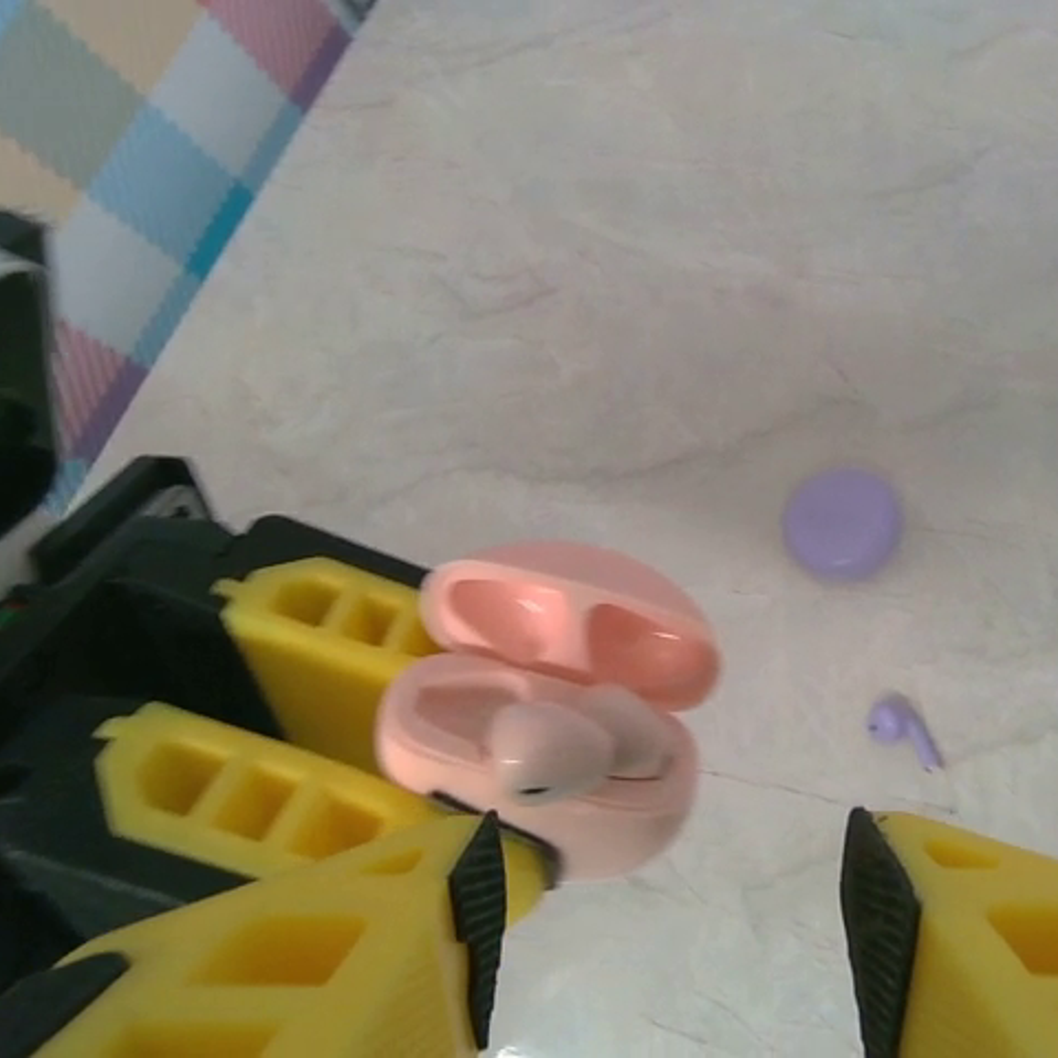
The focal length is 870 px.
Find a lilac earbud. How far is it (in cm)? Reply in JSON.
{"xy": [893, 719], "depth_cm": 33.9}
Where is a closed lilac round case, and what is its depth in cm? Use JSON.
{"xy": [843, 523], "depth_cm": 36.7}
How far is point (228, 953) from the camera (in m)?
0.07
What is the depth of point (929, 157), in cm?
44.2
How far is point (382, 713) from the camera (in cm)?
12.8
